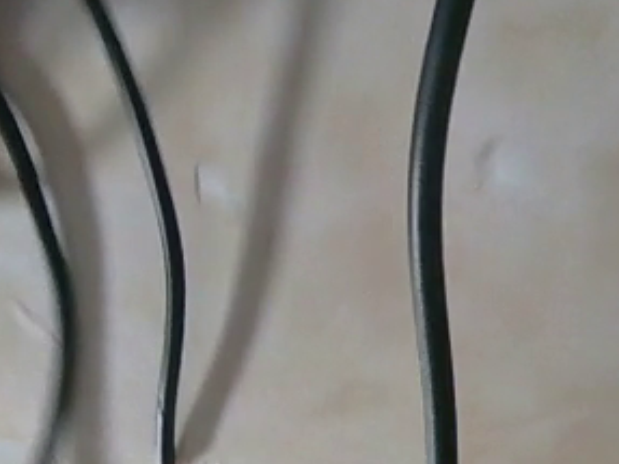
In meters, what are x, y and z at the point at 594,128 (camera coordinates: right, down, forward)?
(0.049, -0.018, 0.140)

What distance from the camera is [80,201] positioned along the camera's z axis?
16.3 cm

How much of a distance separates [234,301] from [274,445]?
1.08 inches

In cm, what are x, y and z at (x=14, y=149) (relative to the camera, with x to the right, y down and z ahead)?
(-5.3, -1.5, 16.4)

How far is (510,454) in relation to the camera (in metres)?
0.15

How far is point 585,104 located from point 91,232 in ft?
0.30

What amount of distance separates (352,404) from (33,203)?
0.07 metres

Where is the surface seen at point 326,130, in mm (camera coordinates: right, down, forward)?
(3, -18, 151)

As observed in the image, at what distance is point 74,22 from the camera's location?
16.1 centimetres

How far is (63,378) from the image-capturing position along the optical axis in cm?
16.6

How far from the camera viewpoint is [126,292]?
6.37 inches

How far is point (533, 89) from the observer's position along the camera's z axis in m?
0.14

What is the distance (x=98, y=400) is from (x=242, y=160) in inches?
2.07

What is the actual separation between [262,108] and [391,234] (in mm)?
32

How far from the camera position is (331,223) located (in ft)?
0.50

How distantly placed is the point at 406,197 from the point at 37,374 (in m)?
0.08

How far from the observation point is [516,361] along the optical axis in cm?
14.6

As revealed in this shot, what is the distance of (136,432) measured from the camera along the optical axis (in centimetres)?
16.3
